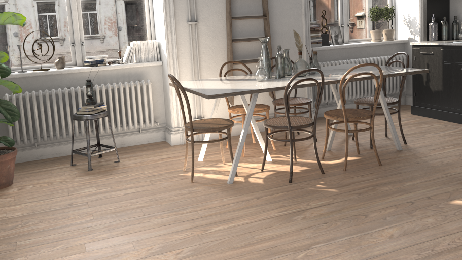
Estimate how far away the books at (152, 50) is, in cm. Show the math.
Opposite edges: (151, 40), (153, 61)
Physical size ≈ 25.1 cm
Size in pixels = √((153 − 151)² + (61 − 40)²) = 21 px
Focal length ≈ 450 px
Distance = focal length × physical size ÷ size in pixels = 450 × 25.1 ÷ 21 = 537.9 cm
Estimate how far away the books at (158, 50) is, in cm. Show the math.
Opposite edges: (157, 41), (159, 60)
Physical size ≈ 22.8 cm
Size in pixels = √((159 − 157)² + (60 − 41)²) = 19 px
Distance = focal length × physical size ÷ size in pixels = 450 × 22.8 ÷ 19 = 540.0 cm
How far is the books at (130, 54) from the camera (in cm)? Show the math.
Opposite edges: (134, 43), (128, 63)
Physical size ≈ 23.8 cm
Size in pixels = √((134 − 128)² + (63 − 43)²) = 21 px
Distance = focal length × physical size ÷ size in pixels = 450 × 23.8 ÷ 21 = 510.0 cm
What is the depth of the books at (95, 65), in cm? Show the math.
Opposite edges: (84, 66), (106, 64)
Physical size ≈ 25.3 cm
Size in pixels = √((106 − 84)² + (66 − 64)²) = 22 px
Distance = focal length × physical size ÷ size in pixels = 450 × 25.3 ÷ 22 = 517.5 cm
